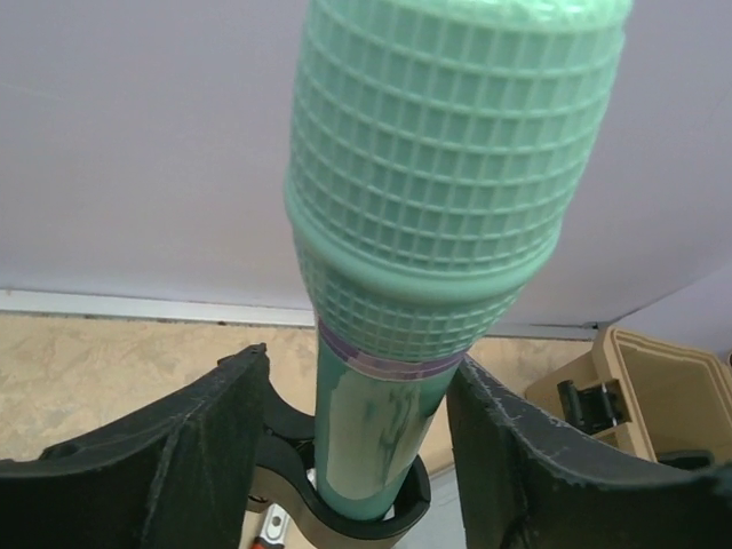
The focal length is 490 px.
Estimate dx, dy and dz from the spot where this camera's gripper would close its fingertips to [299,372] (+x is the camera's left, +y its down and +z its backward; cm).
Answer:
(7.3, 8.5, -41.2)

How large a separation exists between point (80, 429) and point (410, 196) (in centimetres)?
47.6

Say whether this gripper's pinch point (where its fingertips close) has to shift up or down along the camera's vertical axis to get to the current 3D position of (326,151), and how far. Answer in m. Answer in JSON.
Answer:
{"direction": "up", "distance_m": 0.042}

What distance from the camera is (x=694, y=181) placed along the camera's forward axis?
0.512 metres

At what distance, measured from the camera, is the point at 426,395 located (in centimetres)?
10.7

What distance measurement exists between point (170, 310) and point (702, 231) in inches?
26.02

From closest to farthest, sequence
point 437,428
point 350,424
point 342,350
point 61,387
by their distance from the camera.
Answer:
point 342,350 < point 350,424 < point 61,387 < point 437,428

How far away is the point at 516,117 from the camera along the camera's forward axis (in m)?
0.055

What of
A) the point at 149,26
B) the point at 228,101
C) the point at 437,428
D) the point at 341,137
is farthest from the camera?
the point at 437,428

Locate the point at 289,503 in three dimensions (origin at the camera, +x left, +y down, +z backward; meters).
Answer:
(0.028, 0.083, -0.178)

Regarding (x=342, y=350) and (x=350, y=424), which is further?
(x=350, y=424)

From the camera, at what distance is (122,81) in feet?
1.028

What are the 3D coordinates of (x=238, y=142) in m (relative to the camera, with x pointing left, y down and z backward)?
(0.095, -0.098, -0.370)

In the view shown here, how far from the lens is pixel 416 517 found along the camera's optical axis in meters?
0.178

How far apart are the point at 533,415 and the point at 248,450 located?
0.072 meters

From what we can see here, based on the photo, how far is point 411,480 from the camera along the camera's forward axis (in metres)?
0.182

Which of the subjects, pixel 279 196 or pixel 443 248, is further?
pixel 279 196

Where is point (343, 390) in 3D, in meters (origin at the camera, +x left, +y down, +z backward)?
(0.005, 0.026, -0.109)

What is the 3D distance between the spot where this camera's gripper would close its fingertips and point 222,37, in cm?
24.0

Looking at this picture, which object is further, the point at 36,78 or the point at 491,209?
the point at 36,78

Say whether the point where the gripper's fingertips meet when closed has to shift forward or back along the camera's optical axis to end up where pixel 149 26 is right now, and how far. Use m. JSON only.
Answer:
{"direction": "forward", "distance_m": 0.137}

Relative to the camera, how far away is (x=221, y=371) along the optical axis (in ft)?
0.391

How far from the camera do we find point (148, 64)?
30.6 cm

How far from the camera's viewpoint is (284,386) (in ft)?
1.779

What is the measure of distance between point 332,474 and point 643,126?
16.60 inches

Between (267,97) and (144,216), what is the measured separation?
0.162 m

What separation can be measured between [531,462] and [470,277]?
0.028 m
